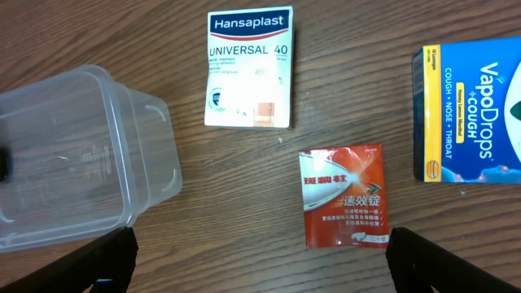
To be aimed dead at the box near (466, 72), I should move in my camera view up.
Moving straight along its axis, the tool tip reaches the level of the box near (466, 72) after 0.14 m.
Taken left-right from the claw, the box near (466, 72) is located 0.16 m right.
